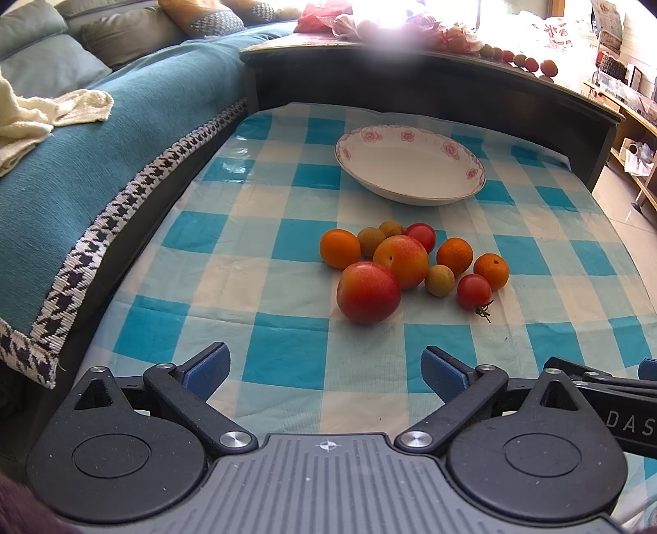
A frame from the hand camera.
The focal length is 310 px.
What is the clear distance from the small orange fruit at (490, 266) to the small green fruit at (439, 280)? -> Approximately 2.6 cm.
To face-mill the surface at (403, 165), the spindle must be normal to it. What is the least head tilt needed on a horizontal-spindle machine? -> Approximately 87°.
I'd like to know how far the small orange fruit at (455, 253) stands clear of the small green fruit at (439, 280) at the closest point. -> Approximately 1.0 cm.
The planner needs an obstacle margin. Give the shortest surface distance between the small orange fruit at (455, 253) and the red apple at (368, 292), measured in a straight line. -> Approximately 6.0 cm.
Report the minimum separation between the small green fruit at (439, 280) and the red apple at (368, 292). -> Approximately 3.6 cm.
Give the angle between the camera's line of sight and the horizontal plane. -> Approximately 49°.
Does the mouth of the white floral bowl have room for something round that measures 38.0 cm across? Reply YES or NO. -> NO.
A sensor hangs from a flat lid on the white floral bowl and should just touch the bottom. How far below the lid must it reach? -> Approximately 2.8 cm.
